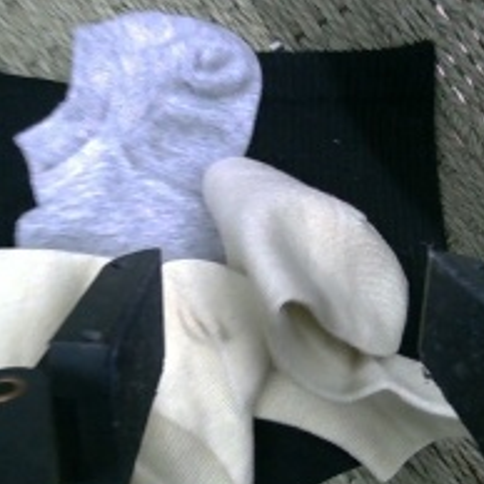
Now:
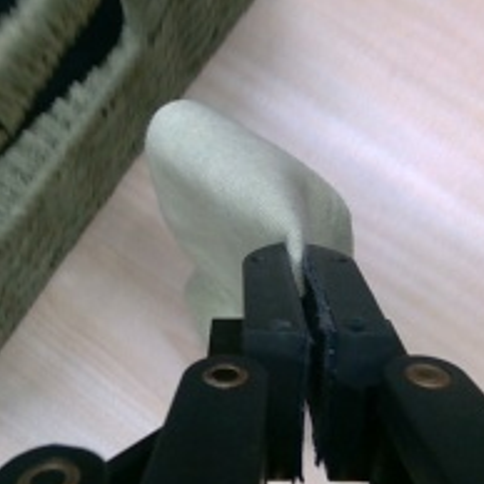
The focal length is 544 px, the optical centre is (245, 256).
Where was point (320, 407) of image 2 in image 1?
on the gripper
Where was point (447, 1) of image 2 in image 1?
out of view
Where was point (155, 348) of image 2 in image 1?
out of view
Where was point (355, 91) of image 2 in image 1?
out of view
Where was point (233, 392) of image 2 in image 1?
on the gripper
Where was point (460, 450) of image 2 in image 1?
on the gripper
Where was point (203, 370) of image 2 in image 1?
on the gripper
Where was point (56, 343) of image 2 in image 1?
out of view
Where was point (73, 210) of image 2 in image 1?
out of view
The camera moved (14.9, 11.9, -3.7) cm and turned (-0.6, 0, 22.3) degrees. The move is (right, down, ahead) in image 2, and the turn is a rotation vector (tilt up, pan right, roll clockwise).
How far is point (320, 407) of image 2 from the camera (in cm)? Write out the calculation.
Same point in image 1: it moves with the camera, so can't triangulate
Depth ~ 8.2 cm
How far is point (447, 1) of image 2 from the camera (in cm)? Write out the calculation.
Same point in image 1: out of view, so can't triangulate
Depth ~ 24.7 cm
